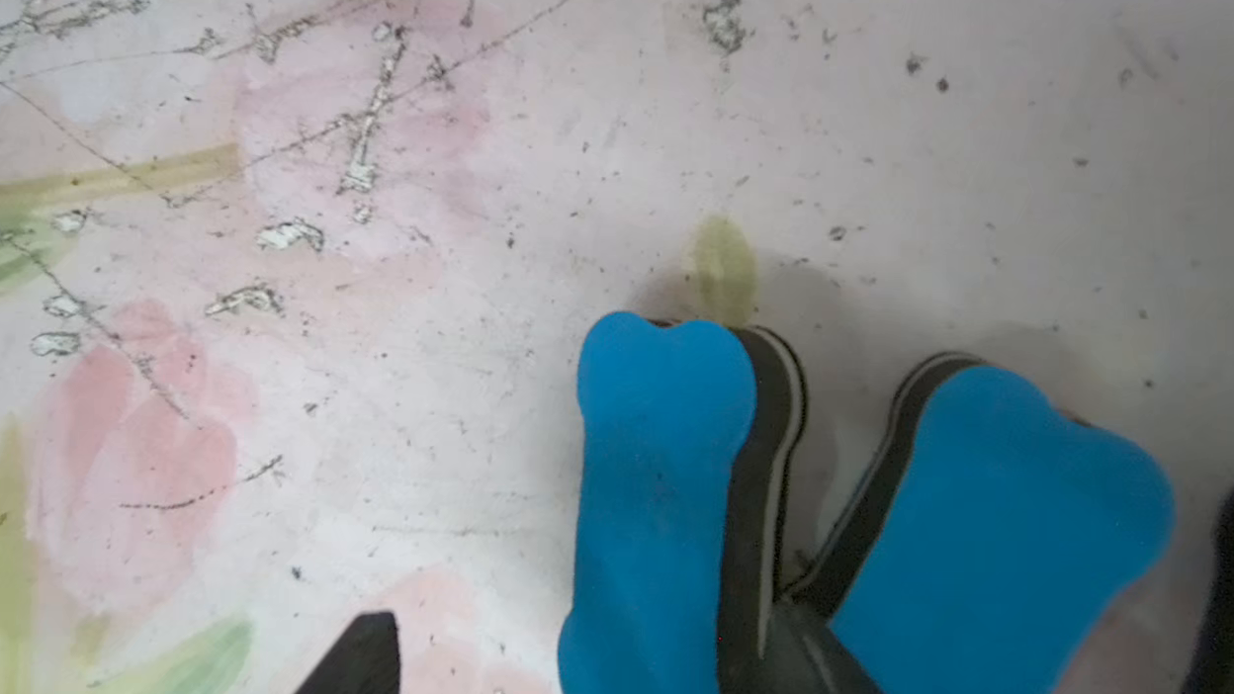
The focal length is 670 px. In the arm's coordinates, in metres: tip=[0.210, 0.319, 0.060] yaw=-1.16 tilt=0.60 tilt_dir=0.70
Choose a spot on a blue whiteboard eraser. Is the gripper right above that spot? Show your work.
Blue whiteboard eraser: at (652, 562)
Going straight down, the gripper lands at: (603, 590)
Gap right in the image ≈ 0.008 m
Gap up in the image ≈ 0.006 m
Image right, in the arm's axes = (cos(yaw), sin(yaw)) = (cos(-1.16), sin(-1.16)) = (0.399, -0.917)
Image up, in the arm's axes = (-sin(yaw), cos(yaw)) = (0.917, 0.399)
Move = gap right × image right + gap up × image up = 0.008 × (0.399, -0.917) + 0.006 × (0.917, 0.399) = (0.009, -0.005) m
Goal = tip + move = (0.210, 0.319) + (0.009, -0.005) = (0.219, 0.314) m
Distance to move = √(0.009² + (-0.005)²) = 0.010 m
Lined up (within 0.02 m)? 0.010 < 0.02, so yes
